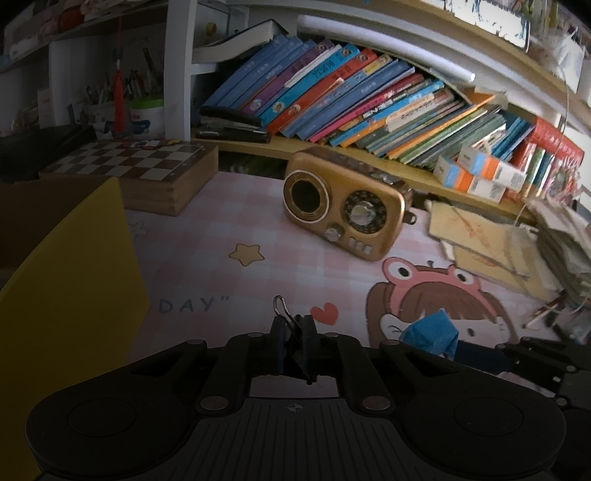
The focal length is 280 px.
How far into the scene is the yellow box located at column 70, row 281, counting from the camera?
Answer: It's roughly 0.105 meters from the lens.
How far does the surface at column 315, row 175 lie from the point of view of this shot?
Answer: Close to 0.271 meters.
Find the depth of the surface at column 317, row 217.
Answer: The camera is 0.296 meters from the surface at column 317, row 217.
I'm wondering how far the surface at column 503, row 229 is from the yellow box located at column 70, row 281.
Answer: It's about 0.577 meters.
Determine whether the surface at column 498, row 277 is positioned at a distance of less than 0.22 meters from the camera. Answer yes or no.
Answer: no
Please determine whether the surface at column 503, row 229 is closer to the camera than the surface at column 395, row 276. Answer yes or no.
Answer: no
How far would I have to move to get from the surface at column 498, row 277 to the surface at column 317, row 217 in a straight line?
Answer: It comes to 0.263 meters.
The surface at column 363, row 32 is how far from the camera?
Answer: Around 0.304 meters.
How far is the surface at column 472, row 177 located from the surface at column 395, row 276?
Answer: approx 0.288 meters
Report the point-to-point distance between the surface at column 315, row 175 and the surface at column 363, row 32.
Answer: Estimated: 0.268 meters.
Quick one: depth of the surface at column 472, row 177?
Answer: 0.405 meters from the camera.
